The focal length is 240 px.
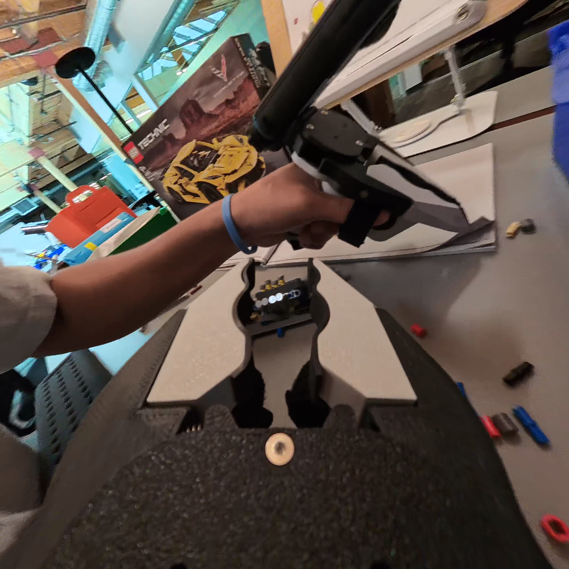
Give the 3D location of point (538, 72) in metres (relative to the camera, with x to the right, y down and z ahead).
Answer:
(0.388, -0.323, 0.364)

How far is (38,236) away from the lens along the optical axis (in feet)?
12.49

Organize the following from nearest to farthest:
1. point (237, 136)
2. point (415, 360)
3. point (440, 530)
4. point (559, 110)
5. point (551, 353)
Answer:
1. point (440, 530)
2. point (415, 360)
3. point (551, 353)
4. point (559, 110)
5. point (237, 136)

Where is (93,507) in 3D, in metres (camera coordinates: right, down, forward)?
(-0.034, 0.039, 0.042)

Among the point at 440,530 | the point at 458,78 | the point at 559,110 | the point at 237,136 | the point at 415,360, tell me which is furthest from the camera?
the point at 237,136

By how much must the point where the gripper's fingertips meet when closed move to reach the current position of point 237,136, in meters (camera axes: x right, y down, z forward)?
(-0.090, -0.272, 0.311)

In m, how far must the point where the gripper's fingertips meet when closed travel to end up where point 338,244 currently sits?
0.17

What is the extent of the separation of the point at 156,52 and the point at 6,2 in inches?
73.07

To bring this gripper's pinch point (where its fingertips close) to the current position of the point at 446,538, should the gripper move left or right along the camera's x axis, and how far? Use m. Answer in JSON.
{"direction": "right", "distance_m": 0.027}

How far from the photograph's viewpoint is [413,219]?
186 mm

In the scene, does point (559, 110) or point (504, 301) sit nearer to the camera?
point (504, 301)

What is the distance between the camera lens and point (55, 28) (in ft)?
11.87

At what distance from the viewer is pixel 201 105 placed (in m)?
0.45

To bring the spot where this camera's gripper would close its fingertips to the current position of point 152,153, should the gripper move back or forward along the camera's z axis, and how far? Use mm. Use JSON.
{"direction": "forward", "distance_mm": 401}

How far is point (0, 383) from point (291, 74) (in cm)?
151.0

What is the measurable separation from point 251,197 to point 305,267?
0.422 ft

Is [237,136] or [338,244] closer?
[338,244]

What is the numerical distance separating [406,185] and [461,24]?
23.0 centimetres

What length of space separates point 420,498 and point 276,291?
0.22 metres

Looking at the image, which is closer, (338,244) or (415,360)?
(415,360)

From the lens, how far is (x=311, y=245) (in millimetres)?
248

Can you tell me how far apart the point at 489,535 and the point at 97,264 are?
1.073ft

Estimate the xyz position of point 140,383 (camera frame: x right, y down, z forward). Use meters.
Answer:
(-0.040, 0.028, 0.067)

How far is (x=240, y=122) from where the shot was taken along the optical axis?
0.44 m

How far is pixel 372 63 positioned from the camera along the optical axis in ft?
1.01

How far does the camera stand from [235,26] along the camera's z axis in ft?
12.57

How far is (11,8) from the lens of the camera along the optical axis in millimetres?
3219
